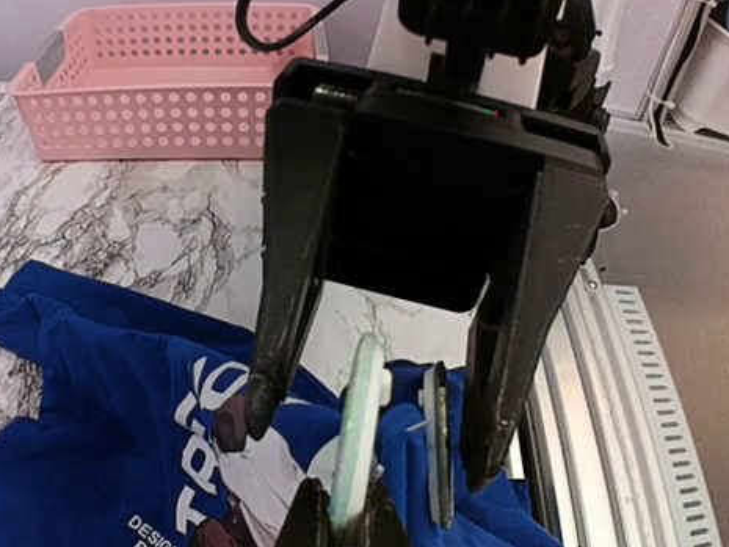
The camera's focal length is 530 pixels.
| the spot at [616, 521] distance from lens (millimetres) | 304 |
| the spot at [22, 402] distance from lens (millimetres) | 290 |
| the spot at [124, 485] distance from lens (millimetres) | 265 |
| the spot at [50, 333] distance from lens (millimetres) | 287 |
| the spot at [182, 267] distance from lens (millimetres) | 384 |
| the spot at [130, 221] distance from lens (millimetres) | 408 |
